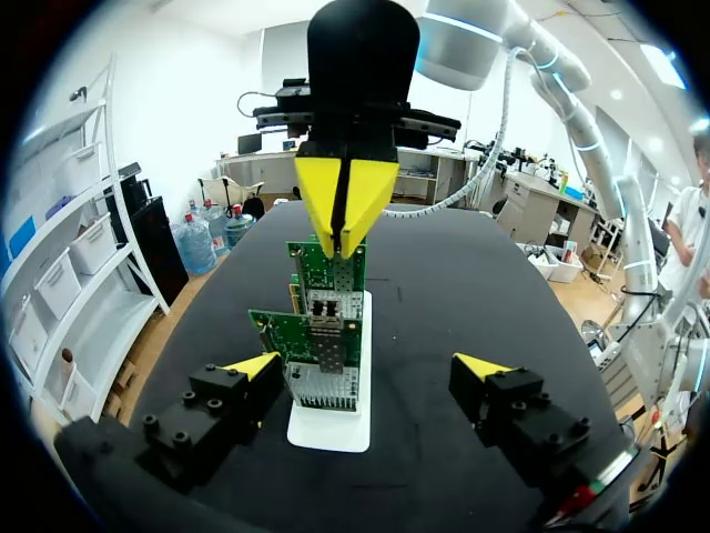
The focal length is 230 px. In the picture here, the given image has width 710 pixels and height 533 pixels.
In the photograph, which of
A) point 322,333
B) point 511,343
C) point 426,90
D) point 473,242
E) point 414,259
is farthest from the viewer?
point 426,90

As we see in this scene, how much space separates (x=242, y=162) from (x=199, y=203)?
0.98m

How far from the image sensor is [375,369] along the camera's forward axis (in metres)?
0.26

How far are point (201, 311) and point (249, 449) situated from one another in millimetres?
234

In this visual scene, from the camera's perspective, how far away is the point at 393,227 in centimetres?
55.5

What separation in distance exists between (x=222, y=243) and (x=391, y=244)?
5.769 ft

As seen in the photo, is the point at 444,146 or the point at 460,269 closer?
the point at 460,269

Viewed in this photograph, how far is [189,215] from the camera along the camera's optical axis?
1362 millimetres

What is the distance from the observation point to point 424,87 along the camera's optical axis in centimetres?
210.7

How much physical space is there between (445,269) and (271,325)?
366 mm

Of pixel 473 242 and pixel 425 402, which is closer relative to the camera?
pixel 425 402

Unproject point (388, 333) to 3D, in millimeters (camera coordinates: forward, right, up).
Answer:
(300, 30, -82)

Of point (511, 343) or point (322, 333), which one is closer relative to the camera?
point (322, 333)

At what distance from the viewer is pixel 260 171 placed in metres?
2.78

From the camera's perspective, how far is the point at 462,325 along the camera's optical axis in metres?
0.31

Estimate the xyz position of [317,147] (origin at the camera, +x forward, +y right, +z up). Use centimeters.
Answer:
(13.0, -3.0, 7.8)

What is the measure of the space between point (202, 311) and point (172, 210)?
2.09 metres

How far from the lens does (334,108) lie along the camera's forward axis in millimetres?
133

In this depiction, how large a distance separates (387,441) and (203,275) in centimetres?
187.5

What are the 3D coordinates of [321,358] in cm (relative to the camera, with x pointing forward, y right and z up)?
(13.4, -2.7, -5.3)

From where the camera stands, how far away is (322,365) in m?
0.14

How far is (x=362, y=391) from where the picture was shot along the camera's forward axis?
0.745 feet

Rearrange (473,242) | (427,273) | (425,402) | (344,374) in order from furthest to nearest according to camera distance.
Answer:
(473,242) → (427,273) → (425,402) → (344,374)
